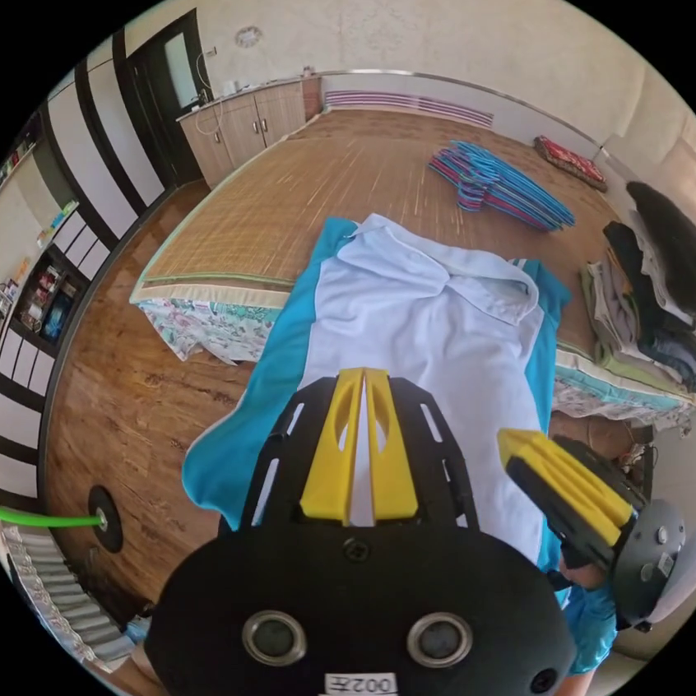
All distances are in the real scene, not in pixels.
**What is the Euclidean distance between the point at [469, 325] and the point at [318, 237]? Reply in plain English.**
I get 35.8 cm.

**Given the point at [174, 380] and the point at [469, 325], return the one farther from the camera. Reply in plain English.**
The point at [174, 380] is the farther one.

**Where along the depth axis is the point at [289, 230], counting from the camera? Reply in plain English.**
Roughly 49.6 cm from the viewpoint.

